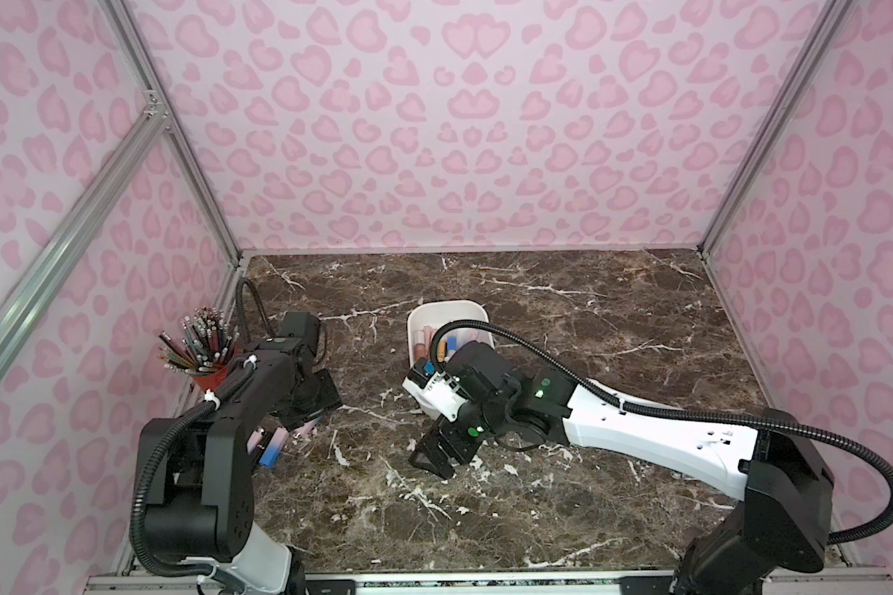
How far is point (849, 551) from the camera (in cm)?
84.1
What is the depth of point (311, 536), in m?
0.822
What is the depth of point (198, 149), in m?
1.053
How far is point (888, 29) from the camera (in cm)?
77.0
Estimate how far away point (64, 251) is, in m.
0.695
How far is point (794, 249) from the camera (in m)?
0.988
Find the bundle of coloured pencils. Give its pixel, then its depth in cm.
(204, 333), 86.9 cm
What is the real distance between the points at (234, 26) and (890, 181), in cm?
111.6
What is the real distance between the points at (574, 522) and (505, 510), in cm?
11.6
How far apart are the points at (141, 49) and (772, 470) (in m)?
1.094
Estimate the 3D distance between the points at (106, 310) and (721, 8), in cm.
117.2
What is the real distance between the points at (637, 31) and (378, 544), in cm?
99.3
